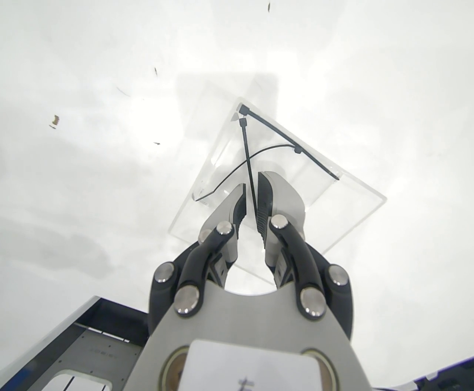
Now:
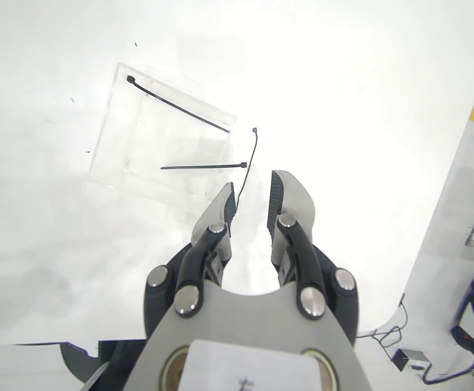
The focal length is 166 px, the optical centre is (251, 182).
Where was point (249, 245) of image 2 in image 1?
hidden
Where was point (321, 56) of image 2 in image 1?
out of view
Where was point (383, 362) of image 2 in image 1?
hidden
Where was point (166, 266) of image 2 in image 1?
on the gripper
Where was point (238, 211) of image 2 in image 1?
hidden
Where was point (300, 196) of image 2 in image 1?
moved
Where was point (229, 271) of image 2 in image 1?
hidden
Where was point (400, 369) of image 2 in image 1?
hidden
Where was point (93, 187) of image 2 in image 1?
[152, 181]
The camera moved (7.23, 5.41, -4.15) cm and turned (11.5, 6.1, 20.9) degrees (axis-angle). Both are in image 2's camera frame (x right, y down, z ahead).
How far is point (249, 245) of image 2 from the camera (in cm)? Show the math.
Match in image 1: hidden, so can't triangulate
Depth ≈ 21.0 cm
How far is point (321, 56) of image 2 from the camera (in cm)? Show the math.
Match in image 1: out of view, so can't triangulate
Depth ≈ 17.6 cm
